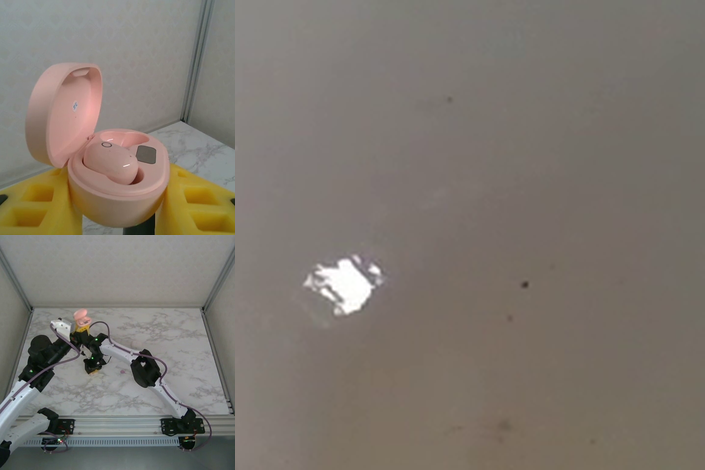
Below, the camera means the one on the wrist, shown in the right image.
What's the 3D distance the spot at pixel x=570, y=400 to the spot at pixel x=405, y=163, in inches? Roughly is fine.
1 inch

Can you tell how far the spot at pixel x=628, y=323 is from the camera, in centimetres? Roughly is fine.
7 centimetres

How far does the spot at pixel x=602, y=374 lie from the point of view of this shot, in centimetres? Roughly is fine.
8 centimetres

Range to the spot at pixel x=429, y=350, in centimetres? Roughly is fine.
8 centimetres

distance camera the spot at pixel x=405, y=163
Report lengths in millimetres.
75 millimetres

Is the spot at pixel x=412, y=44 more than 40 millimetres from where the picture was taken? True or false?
true

